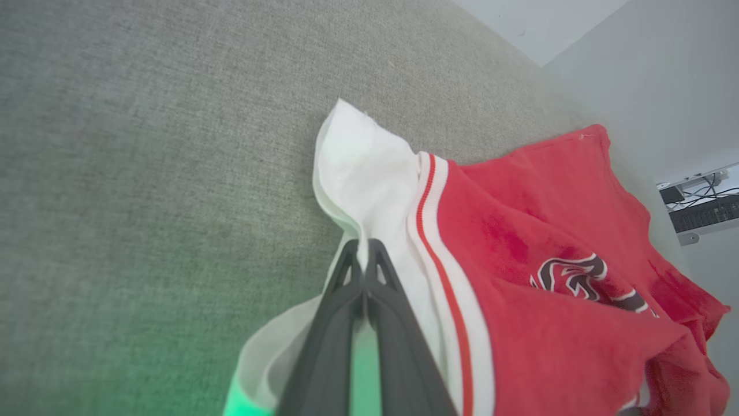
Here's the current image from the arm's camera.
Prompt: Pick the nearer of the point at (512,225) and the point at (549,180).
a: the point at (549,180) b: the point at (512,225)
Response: b

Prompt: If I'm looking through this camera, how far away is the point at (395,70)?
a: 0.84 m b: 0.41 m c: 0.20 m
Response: c

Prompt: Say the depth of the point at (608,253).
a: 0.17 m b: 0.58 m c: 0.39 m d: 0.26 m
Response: d

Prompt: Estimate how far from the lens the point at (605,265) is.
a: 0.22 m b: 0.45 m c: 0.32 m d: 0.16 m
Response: a

